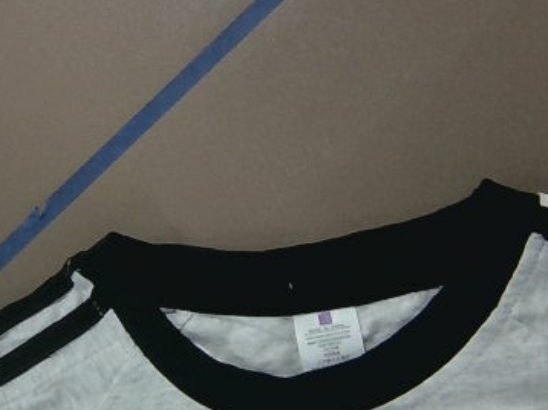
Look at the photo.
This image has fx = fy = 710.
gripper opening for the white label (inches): 1.0
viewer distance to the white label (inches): 11.4
